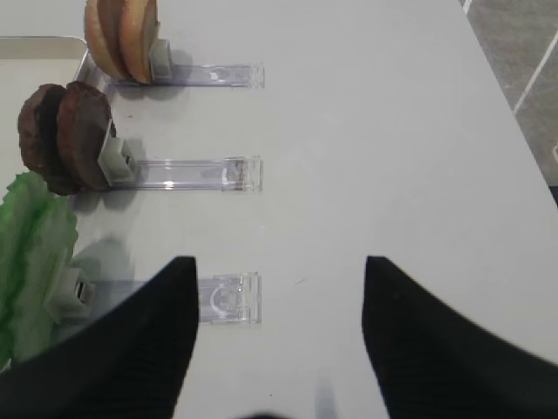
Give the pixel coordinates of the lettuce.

30,253

